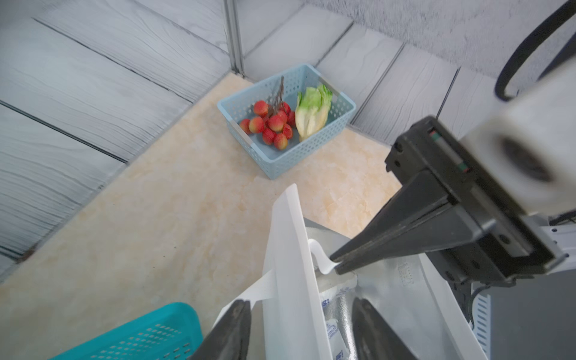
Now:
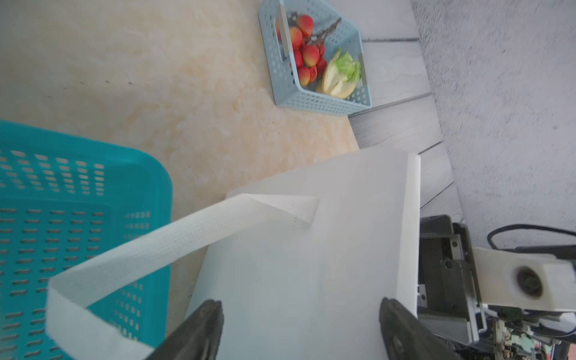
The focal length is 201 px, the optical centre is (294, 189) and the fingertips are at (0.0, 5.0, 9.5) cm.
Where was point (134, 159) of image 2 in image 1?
[168, 312]
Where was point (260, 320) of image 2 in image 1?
out of view
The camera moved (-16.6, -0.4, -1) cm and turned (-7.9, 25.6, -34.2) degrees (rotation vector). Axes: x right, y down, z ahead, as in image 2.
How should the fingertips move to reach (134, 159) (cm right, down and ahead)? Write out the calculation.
Match in image 1: (168, 312)
Lens distortion: small
Corrected for the turn = (168, 312) rotated by (7.9, -25.6, 34.2) degrees = (-90, 166)
Shift in x = -90 - 134 = -224 px
Pixels from centre = -90 - 294 = -384 px
Depth = (focal length · move right - pixels from centre · move ahead) / shift = (201 · (-16.6) - (-384) · (-1)) / (-224) = (-3336.6 - 384) / (-224) = -3720.6 / (-224) = 16.6 cm
Right of the camera = (x - centre x) · depth / focal length = (134 - 294) · 16.6 / 201 = -13.2 cm
Down from the camera = (y - centre y) · depth / focal length = (159 - 189) · 16.6 / 201 = -2.5 cm
Offset = (right, down, depth) - fingertips = (-13.2, -2.5, 16.6) - (0.0, 5.0, 9.5) = (-13.2, -7.5, 7.1) cm
Is that point where the fingertips would close? no
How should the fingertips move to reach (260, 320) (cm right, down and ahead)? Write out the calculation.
Match in image 1: out of view, so can't triangulate
Depth ≈ 15.4 cm
Right of the camera ≈ -2.6 cm
Down from the camera ≈ 9.3 cm
Offset = (right, down, depth) - fingertips = (-2.6, 9.3, 15.4) - (0.0, 5.0, 9.5) = (-2.6, 4.3, 5.9) cm
Is that point where the fingertips would close? no
